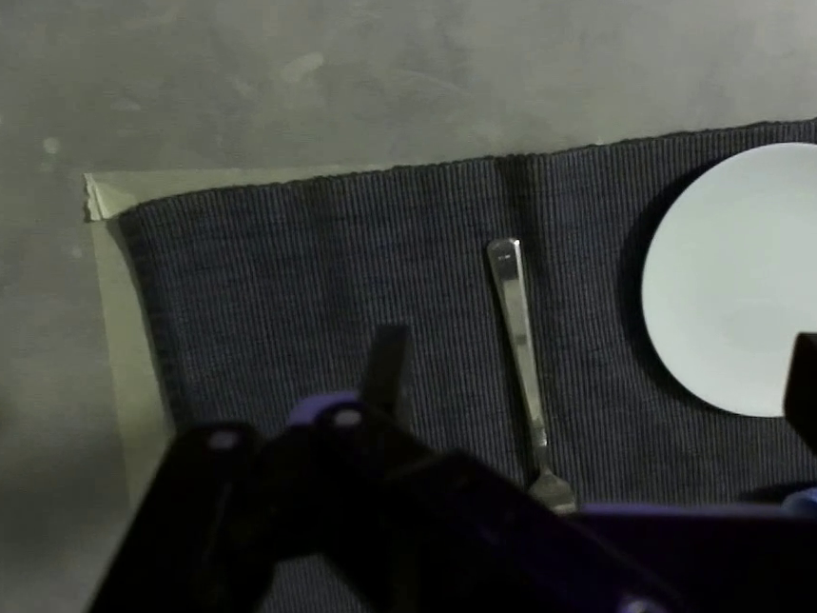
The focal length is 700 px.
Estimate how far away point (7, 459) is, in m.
0.371
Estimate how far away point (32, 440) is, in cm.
37.0
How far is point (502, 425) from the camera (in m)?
0.369
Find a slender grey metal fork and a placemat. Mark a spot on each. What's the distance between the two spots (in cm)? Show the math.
Slender grey metal fork: at (511, 294), depth ≈ 35.4 cm
Placemat: at (279, 266), depth ≈ 35.2 cm
Gap across the image ≈ 11.8 cm
Depth gap = 35.4 − 35.2 = 0.2 cm
Distance = √(gap across the image² + depth gap²) = √(11.8² + 0.2²) = 11.8 cm
